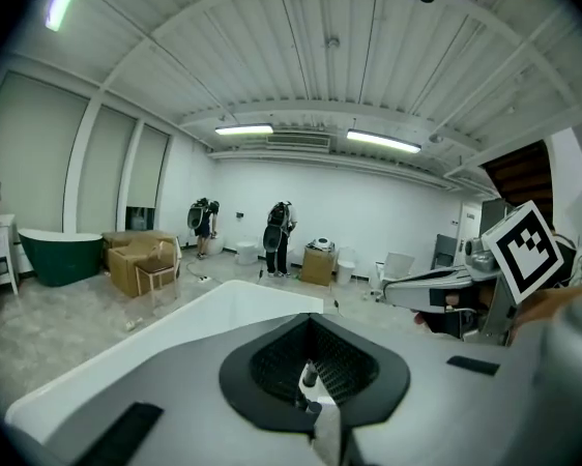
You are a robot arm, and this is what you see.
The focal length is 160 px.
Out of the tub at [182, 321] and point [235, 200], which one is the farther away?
point [235, 200]

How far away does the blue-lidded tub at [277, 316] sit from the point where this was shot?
I can't tell, because I don't see any blue-lidded tub.

